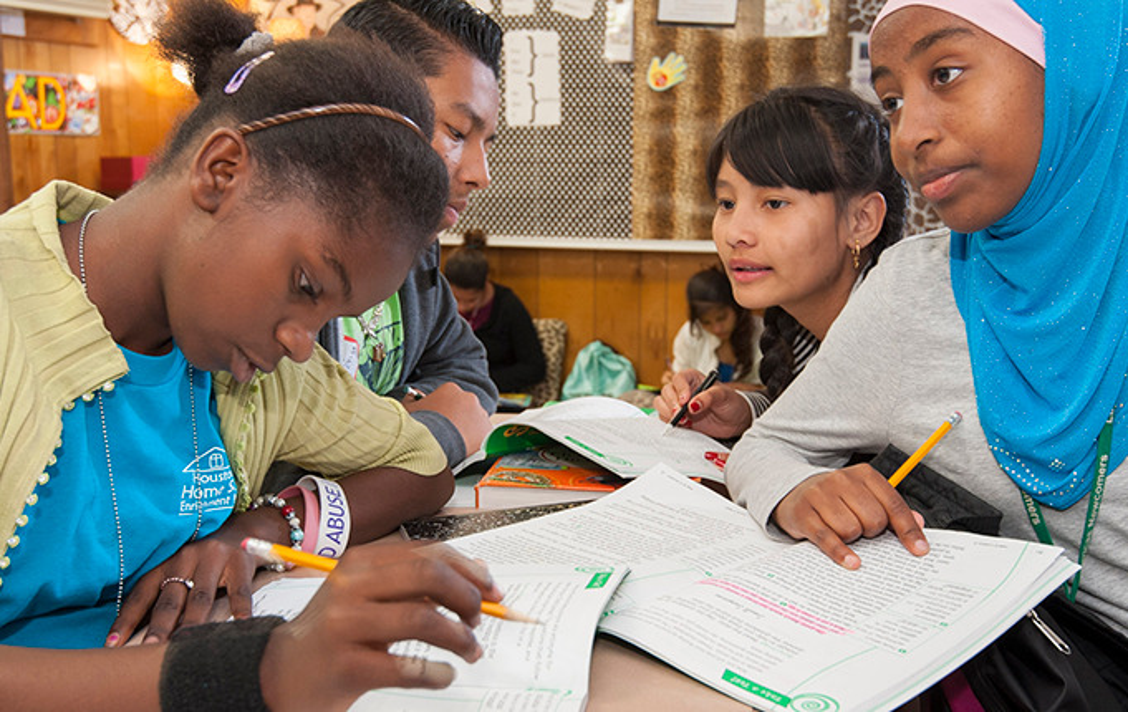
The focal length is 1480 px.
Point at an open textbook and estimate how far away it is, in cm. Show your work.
Pixel: (612, 437)
Endpoints: (497, 426), (727, 454)
Size in pixels = √((727 - 497)² + (454 - 426)²) = 232 px
Physical size ≈ 21.7 cm
Distance from the camera = focal length · physical size / size in pixels = 1480 · 21.7 / 232 = 138.4 cm
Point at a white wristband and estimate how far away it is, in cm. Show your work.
Pixel: (330, 515)
Endpoints: (322, 477), (338, 557)
Size in pixels = √((338 - 322)² + (557 - 477)²) = 82 px
Physical size ≈ 6.2 cm
Distance from the camera = focal length · physical size / size in pixels = 1480 · 6.2 / 82 = 111.9 cm
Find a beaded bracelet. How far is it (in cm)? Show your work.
Pixel: (290, 524)
Endpoints: (274, 495), (292, 567)
Size in pixels = √((292 - 274)² + (567 - 495)²) = 74 px
Physical size ≈ 5.6 cm
Distance from the camera = focal length · physical size / size in pixels = 1480 · 5.6 / 74 = 112.0 cm
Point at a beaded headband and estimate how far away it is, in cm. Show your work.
Pixel: (330, 113)
Endpoints: (236, 128), (418, 125)
Size in pixels = √((418 - 236)² + (128 - 125)²) = 182 px
Physical size ≈ 12.1 cm
Distance from the camera = focal length · physical size / size in pixels = 1480 · 12.1 / 182 = 98.4 cm
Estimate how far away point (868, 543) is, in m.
1.065
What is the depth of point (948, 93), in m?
1.112
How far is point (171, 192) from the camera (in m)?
1.005
